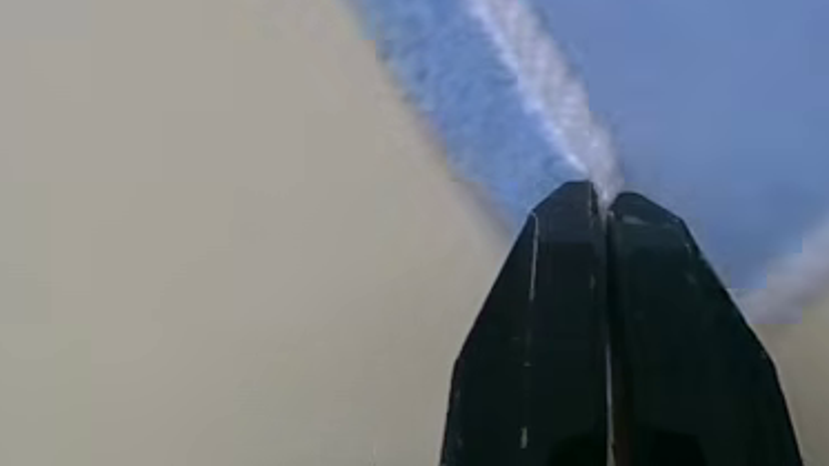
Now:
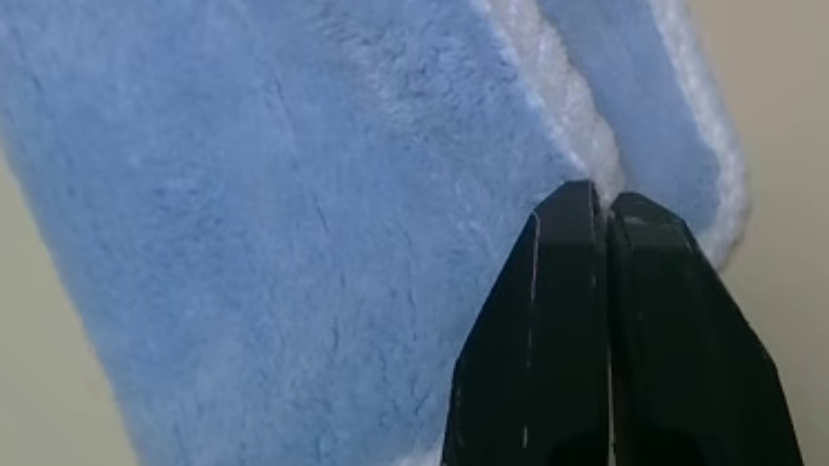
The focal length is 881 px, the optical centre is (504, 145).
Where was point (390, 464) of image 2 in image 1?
hidden
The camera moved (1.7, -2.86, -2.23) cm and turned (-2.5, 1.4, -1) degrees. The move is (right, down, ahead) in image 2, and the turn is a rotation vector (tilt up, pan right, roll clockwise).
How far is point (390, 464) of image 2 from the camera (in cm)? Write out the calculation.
Match in image 1: hidden, so can't triangulate
Depth ~ 13.6 cm
